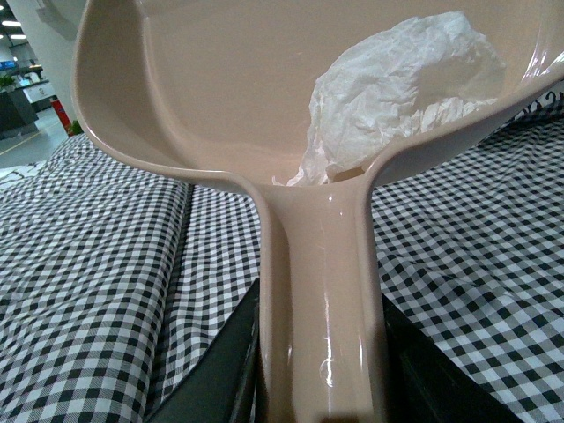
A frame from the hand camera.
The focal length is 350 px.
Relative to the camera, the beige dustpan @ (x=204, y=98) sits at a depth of 0.209 m.
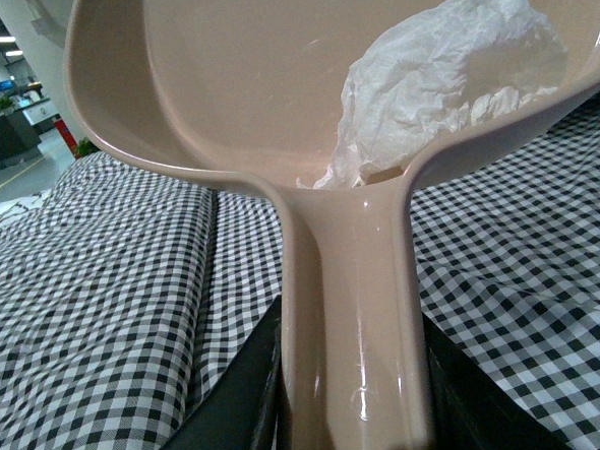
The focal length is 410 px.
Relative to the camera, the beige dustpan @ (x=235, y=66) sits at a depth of 0.204 m.
